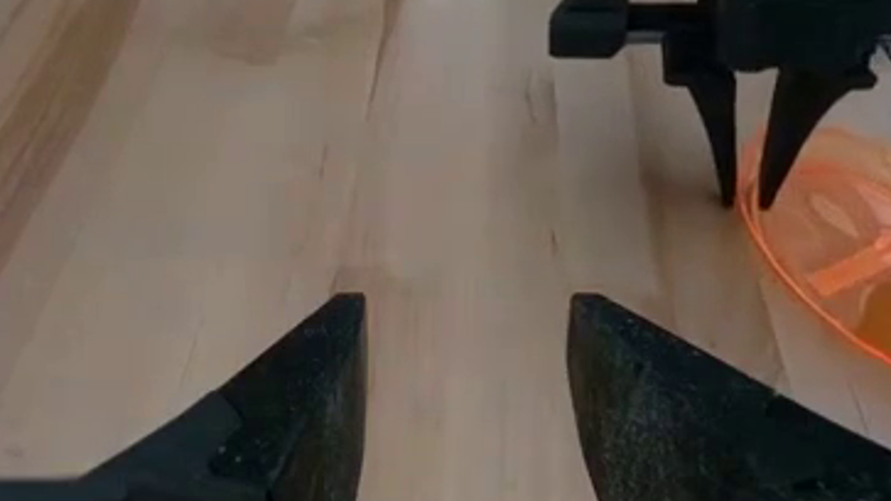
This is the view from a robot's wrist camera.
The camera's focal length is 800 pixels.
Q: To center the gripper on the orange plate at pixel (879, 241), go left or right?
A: right
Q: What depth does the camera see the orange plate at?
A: 0.387 meters
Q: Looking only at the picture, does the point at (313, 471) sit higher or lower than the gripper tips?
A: lower
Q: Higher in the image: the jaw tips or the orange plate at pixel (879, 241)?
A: the orange plate at pixel (879, 241)
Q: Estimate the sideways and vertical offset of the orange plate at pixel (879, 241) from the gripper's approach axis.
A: right: 0.220 meters; down: 0.096 meters
